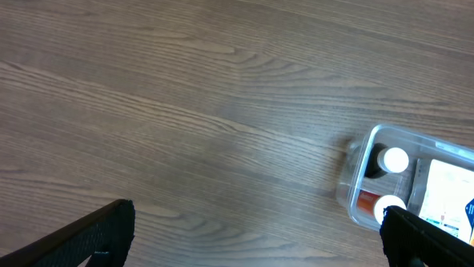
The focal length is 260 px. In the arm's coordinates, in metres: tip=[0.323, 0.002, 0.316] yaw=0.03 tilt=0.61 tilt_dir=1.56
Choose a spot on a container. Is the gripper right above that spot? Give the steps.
Container: at (422, 146)
Where the gripper would land: (251, 174)
Gap right in the image ≈ 0.241 m
Gap up in the image ≈ 0.043 m
Image right, in the arm's axes = (cos(yaw), sin(yaw)) = (cos(0.03), sin(0.03)) = (1.000, 0.030)
Image up, in the arm's axes = (-sin(yaw), cos(yaw)) = (-0.030, 1.000)
Move = gap right × image right + gap up × image up = 0.241 × (1.000, 0.030) + 0.043 × (-0.030, 1.000) = (0.240, 0.050) m
Goal = tip + move = (0.323, 0.002) + (0.240, 0.050) = (0.563, 0.052) m
Distance to move = √(0.240² + 0.050²) = 0.245 m
Lined up (within 0.02 m)? 0.245 ≥ 0.02, so no
